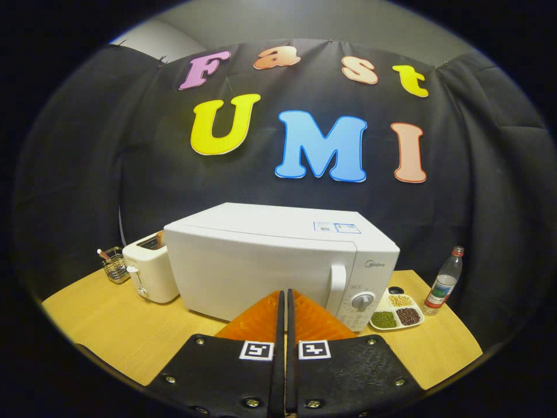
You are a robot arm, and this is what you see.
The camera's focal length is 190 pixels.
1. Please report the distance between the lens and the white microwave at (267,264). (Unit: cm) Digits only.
25.7
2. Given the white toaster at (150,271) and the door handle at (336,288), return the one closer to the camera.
door handle
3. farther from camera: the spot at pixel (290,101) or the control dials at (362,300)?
spot at pixel (290,101)
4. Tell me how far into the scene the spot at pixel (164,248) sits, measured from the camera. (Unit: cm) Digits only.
37.2
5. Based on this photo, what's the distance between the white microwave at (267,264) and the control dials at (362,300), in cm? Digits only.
16.1
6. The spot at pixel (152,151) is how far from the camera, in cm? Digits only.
74.6
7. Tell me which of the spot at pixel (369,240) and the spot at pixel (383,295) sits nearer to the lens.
spot at pixel (369,240)
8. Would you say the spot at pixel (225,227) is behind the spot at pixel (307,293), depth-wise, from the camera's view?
Yes.
